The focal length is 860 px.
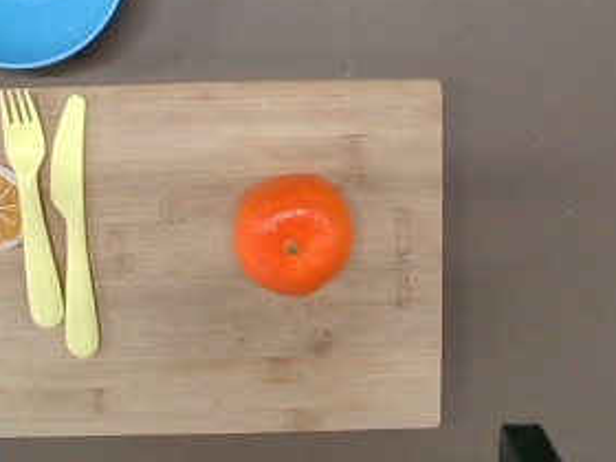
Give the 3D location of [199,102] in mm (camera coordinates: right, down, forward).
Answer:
(-70, -83, 543)

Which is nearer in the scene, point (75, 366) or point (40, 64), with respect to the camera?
point (40, 64)

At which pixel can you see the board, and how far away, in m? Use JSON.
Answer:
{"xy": [232, 366], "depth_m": 0.587}

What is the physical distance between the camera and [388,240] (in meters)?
0.567

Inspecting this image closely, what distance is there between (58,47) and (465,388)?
355mm

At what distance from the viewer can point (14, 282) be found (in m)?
0.570

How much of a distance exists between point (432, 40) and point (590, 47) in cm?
10.5

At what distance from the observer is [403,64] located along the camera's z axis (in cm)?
55.3

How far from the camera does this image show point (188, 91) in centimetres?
54.1

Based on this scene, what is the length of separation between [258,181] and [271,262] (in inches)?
2.76

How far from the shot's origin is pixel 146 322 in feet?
1.900

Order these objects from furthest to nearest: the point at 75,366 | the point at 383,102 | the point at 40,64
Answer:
the point at 75,366 > the point at 383,102 > the point at 40,64

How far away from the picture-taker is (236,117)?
0.545m

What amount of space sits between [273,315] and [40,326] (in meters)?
0.155

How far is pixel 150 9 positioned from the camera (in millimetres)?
541

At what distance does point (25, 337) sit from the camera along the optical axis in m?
0.580

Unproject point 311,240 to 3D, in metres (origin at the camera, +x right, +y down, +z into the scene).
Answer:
(0.002, 0.004, 0.506)

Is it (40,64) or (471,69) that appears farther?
(471,69)
